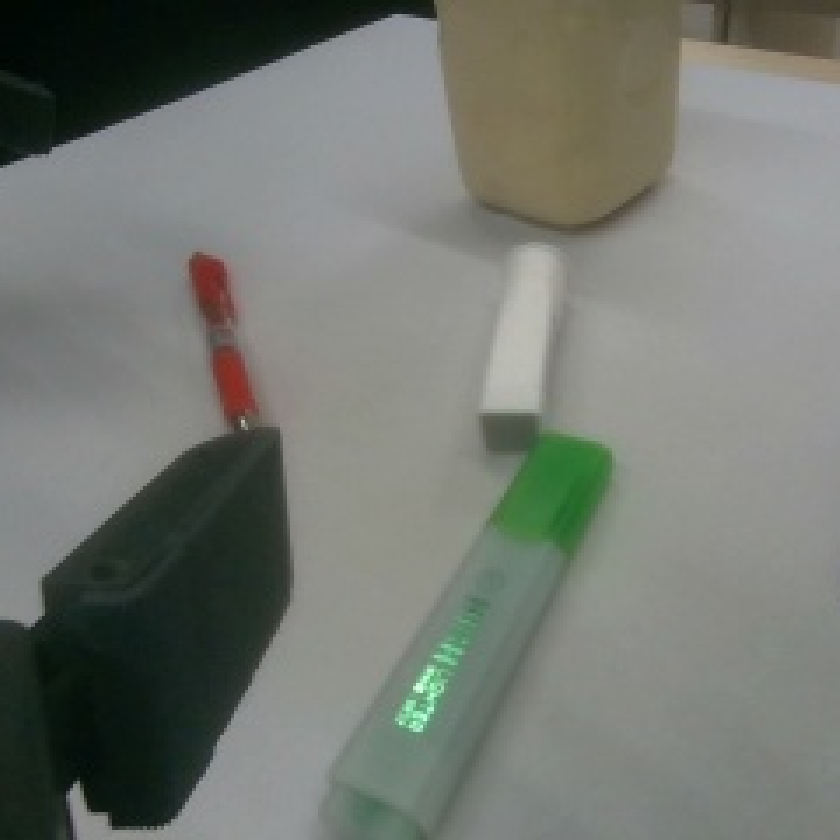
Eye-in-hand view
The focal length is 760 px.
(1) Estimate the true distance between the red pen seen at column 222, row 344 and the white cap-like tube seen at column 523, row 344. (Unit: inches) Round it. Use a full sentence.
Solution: The vector from the red pen seen at column 222, row 344 to the white cap-like tube seen at column 523, row 344 has a length of 5 inches.
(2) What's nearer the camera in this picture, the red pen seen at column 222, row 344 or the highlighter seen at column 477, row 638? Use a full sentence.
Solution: Comparing the red pen seen at column 222, row 344 and the highlighter seen at column 477, row 638, the smaller distance from the camera belongs to the highlighter.
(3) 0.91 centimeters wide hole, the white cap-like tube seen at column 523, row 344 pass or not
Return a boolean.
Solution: false
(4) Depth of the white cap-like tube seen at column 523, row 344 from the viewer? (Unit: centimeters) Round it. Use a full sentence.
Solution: The depth of the white cap-like tube seen at column 523, row 344 is 25 centimeters.
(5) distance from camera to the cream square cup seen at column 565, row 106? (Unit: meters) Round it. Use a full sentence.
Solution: The cream square cup seen at column 565, row 106 appears at a camera distance of 0.30 meters.
